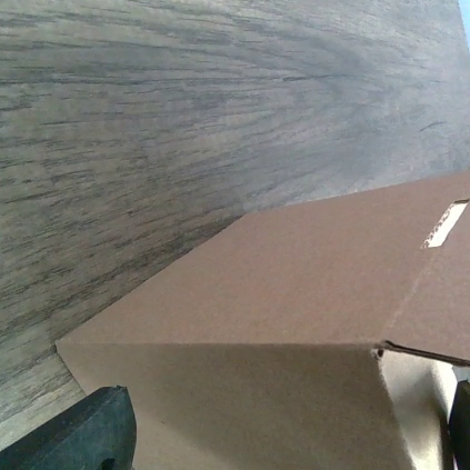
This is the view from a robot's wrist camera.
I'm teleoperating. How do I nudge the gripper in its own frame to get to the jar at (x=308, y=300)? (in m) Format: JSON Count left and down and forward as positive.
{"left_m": null, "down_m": null, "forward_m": null}
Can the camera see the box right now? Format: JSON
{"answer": true}
